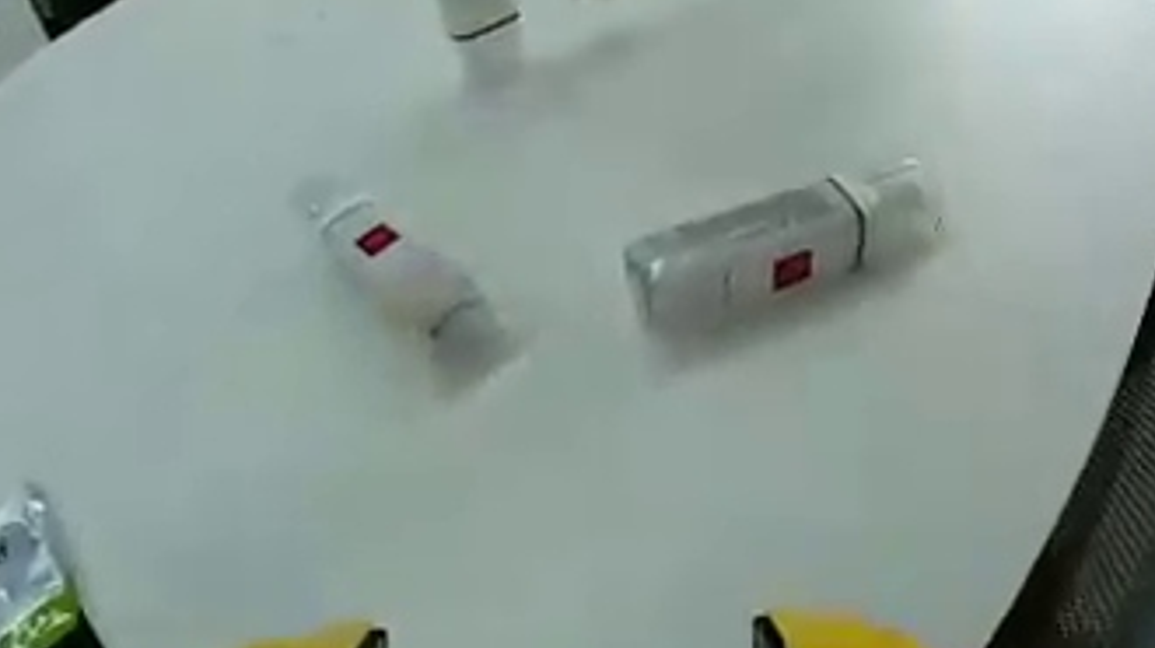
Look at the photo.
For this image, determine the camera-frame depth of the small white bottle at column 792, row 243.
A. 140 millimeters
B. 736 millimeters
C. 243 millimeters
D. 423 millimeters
C. 243 millimeters
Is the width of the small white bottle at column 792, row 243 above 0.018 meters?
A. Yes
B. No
A. Yes
